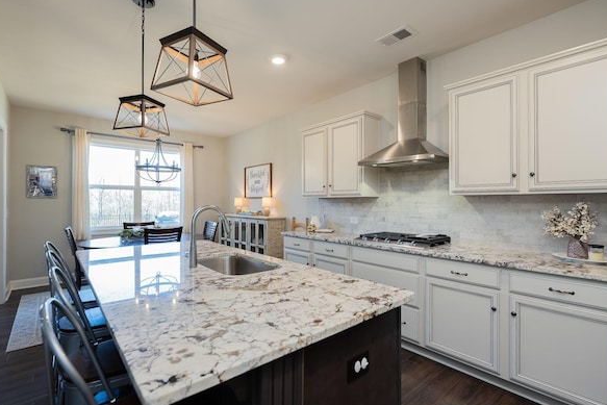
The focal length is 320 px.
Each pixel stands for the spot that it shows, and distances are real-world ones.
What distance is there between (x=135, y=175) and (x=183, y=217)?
1.09 m

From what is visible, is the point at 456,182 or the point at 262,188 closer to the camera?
the point at 456,182

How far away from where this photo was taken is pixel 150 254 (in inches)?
89.7

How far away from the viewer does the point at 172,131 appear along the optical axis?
19.1 ft

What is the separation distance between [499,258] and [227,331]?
1984mm

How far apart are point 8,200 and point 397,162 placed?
524cm

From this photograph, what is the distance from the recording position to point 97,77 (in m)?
3.48

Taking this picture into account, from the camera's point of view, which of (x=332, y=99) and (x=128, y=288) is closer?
(x=128, y=288)

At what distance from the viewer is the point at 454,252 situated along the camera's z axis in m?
2.39

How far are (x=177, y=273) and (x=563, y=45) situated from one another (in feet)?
10.1

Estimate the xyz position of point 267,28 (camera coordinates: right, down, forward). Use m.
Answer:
(-0.29, -1.39, 2.53)

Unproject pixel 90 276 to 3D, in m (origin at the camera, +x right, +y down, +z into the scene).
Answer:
(-1.10, 0.38, 1.63)

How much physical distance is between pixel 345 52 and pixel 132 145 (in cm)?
420

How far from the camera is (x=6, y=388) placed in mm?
2163

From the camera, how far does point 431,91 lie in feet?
10.2

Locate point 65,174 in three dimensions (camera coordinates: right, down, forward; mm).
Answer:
(-3654, -432, 4841)

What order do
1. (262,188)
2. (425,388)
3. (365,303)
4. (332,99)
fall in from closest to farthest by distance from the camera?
(365,303) → (425,388) → (332,99) → (262,188)

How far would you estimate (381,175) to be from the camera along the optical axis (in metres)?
3.54

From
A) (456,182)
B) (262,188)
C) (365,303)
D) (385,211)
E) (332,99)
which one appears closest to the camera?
(365,303)

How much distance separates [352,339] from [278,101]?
3717mm

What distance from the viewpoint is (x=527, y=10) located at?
2.31 m

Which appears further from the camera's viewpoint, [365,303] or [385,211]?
[385,211]

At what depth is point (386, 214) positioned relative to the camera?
3475mm
